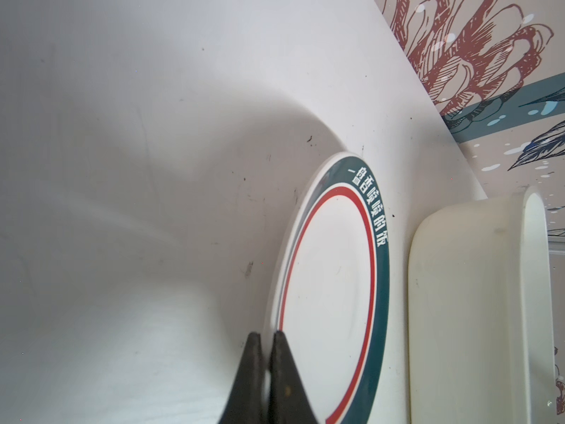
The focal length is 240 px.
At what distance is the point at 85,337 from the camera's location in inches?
3.36

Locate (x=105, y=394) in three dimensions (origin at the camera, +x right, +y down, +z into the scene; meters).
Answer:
(-0.070, 0.067, 0.089)

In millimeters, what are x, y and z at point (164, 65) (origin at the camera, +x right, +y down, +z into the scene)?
(-55, -63, 105)

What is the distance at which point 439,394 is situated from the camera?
23.6 centimetres

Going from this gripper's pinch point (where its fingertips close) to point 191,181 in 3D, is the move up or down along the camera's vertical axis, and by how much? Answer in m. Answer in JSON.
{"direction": "up", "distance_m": 0.063}

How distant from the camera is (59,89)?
0.080 metres

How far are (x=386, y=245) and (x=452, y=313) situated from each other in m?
0.083

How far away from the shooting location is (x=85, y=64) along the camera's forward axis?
0.085m

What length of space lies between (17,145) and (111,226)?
0.124 ft

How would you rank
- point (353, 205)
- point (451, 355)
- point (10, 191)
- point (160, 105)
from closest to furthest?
point (10, 191), point (160, 105), point (353, 205), point (451, 355)

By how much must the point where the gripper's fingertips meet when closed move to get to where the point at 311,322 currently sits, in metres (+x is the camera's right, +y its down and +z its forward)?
(0.026, 0.014, 0.054)

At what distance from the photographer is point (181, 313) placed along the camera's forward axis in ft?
0.359

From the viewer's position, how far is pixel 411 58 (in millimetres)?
312

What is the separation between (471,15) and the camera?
0.261m

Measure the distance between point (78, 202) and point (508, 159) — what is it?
0.634 m

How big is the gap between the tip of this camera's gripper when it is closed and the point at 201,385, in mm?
49

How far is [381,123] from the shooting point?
247mm

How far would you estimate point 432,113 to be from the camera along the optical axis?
34.8 centimetres

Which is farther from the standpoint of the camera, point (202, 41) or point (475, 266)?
point (475, 266)

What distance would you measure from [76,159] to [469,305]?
284mm

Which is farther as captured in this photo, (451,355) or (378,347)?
(451,355)

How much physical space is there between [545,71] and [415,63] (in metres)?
0.147

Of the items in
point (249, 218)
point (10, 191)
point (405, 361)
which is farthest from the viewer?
point (405, 361)

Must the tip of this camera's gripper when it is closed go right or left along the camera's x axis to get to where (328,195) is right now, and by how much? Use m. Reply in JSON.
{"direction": "right", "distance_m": 0.036}

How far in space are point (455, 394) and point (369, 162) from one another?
0.205 m

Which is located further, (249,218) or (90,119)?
(249,218)

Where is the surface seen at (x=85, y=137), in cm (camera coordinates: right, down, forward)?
(-7.6, -2.7, 8.5)
